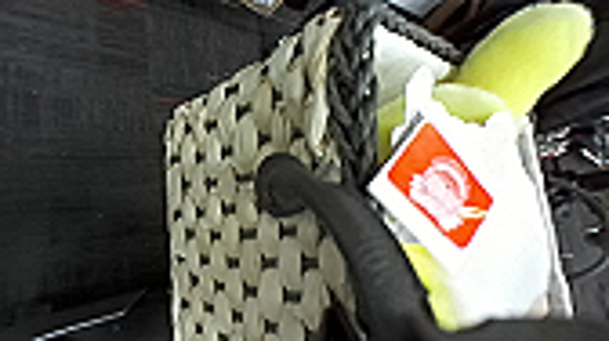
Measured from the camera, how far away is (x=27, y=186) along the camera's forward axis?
2.265 feet

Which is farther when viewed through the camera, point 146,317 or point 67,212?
point 67,212

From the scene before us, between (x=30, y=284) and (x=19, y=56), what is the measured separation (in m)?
0.510

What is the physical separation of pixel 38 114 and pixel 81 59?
180 mm

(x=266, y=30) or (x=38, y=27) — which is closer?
(x=38, y=27)

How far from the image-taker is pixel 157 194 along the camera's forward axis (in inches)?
33.66

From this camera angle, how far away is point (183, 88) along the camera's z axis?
97.0 centimetres

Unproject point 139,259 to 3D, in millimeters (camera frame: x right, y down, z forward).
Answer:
(-392, 195, 792)

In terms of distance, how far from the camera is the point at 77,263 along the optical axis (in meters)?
0.712

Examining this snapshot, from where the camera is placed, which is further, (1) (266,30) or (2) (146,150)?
(1) (266,30)

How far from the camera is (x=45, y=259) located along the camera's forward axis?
2.228ft

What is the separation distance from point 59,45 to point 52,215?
420 millimetres

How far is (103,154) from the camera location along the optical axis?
0.796 meters

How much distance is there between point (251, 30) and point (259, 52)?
0.089 m

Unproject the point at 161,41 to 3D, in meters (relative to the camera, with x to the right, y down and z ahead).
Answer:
(-0.412, -0.410, 0.961)

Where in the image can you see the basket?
(262, 219)

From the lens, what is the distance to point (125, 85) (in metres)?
0.866

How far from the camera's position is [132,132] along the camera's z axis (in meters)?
0.849
